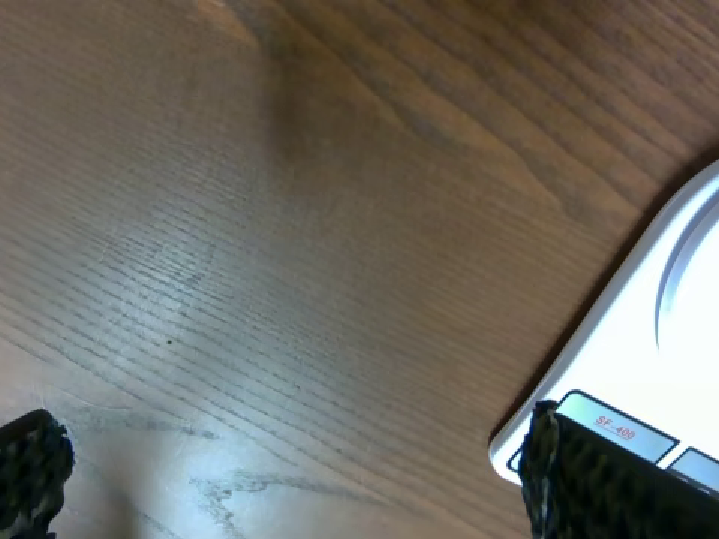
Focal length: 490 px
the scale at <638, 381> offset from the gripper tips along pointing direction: 11.3 cm.
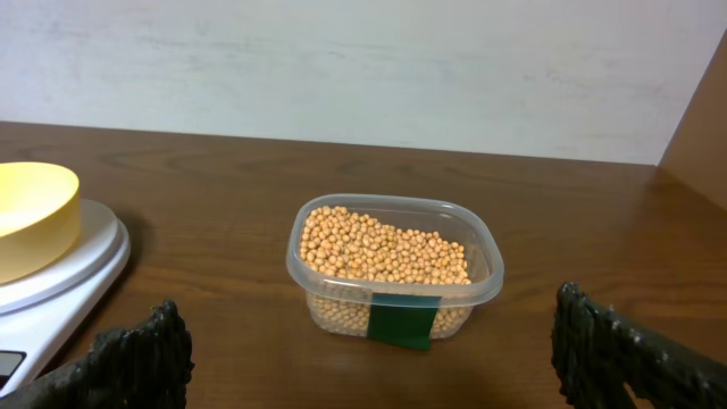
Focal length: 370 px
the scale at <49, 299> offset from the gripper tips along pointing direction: 14.1 cm.
